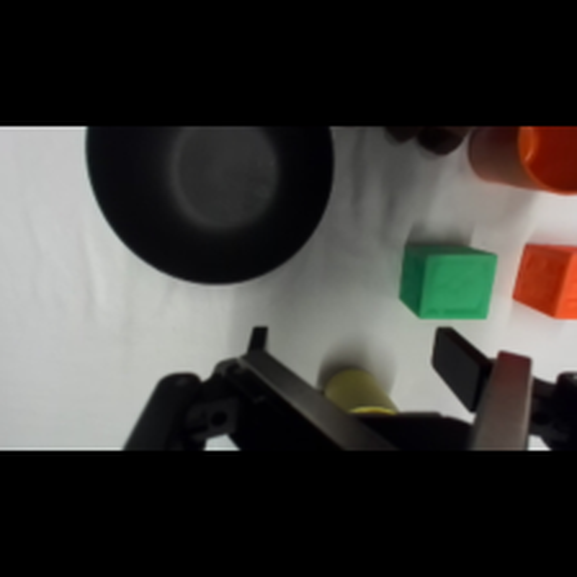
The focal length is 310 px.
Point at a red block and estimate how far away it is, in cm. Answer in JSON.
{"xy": [547, 282], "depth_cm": 26.6}
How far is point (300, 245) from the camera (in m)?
0.233
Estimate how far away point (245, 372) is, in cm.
10.3
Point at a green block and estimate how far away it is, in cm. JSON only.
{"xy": [446, 282], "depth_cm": 25.3}
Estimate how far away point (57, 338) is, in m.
0.330
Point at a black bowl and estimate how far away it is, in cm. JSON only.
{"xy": [207, 194], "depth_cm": 28.6}
